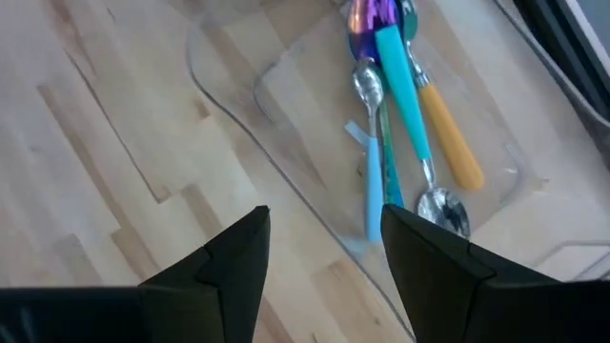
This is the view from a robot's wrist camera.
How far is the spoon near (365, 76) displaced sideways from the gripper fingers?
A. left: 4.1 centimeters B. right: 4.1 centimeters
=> B
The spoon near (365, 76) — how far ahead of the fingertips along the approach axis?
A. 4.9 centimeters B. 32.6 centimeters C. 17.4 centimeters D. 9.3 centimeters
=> C
